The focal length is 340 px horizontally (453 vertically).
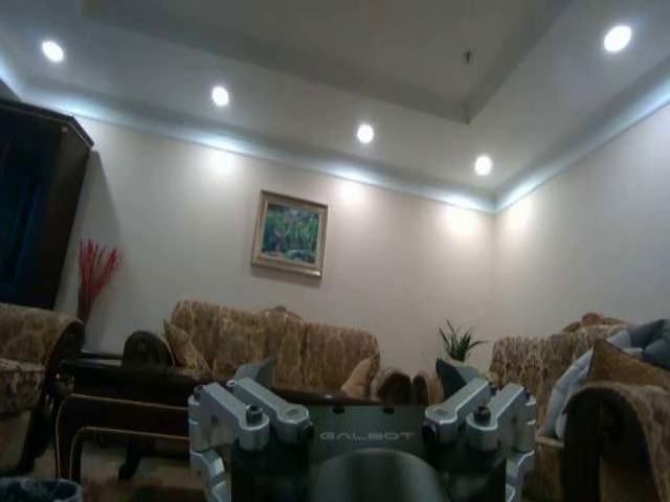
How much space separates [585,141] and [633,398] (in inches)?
101.08

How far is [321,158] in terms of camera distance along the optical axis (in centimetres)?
394.4

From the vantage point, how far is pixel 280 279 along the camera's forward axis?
143.61 inches

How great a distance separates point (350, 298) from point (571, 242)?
7.133 ft

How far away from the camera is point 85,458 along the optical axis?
2093 millimetres

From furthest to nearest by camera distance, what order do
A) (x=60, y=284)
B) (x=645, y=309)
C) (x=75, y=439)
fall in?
1. (x=60, y=284)
2. (x=645, y=309)
3. (x=75, y=439)

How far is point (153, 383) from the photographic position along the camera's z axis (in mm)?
1442

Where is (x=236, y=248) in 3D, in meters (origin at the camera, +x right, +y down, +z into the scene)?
(-1.086, -0.066, 3.607)

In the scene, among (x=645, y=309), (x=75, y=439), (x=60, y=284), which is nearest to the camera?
(x=75, y=439)

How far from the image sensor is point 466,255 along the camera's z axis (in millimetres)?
4131

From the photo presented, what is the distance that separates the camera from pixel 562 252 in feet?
10.322

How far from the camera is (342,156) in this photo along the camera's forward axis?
13.041 feet

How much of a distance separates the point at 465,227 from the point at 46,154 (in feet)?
14.492

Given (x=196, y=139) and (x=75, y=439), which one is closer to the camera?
(x=75, y=439)

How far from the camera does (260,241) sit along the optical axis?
12.022ft

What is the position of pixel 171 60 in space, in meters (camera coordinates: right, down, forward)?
(-1.530, -1.356, 3.078)

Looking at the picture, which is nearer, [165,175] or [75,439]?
[75,439]

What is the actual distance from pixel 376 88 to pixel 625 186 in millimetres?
2120

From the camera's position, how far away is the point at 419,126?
135.59 inches

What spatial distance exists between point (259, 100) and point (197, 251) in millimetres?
1330

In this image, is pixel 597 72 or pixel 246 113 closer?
pixel 597 72

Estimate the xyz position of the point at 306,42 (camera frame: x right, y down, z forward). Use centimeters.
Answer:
(-26.5, -136.3, 284.6)

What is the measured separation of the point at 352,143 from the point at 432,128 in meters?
0.895
